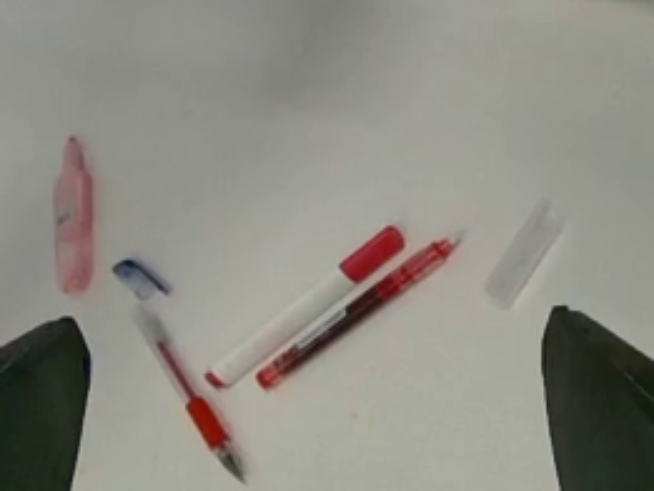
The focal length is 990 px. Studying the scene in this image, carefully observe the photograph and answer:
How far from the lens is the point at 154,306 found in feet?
1.789

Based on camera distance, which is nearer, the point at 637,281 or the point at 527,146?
the point at 637,281

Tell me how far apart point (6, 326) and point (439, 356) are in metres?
0.331

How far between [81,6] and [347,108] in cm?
30.2

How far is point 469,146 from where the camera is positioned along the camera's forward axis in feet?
1.449

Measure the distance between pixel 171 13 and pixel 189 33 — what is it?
0.030 meters

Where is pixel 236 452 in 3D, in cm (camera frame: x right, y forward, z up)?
(-4.2, 47.1, -9.7)

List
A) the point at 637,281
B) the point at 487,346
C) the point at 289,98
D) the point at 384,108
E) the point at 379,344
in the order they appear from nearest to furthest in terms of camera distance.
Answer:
1. the point at 637,281
2. the point at 487,346
3. the point at 379,344
4. the point at 384,108
5. the point at 289,98

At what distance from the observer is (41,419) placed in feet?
0.420

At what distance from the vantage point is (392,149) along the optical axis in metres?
0.471

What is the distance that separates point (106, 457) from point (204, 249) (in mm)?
121

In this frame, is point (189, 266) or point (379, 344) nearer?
point (379, 344)

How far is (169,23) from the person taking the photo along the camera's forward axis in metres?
0.631

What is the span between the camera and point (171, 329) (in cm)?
53.0

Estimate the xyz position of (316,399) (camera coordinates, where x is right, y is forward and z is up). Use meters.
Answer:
(-0.004, 0.450, -0.069)

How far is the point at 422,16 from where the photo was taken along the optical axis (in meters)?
0.487

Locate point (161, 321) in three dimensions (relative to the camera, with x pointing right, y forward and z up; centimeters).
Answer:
(-8.8, 53.6, -4.1)

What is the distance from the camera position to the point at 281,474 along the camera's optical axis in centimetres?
44.8

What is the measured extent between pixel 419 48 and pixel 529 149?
9.2 cm

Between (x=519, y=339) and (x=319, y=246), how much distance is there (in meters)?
0.123

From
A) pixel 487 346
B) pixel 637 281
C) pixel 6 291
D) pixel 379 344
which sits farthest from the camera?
pixel 6 291

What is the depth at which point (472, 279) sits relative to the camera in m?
0.417

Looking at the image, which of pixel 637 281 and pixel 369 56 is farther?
pixel 369 56
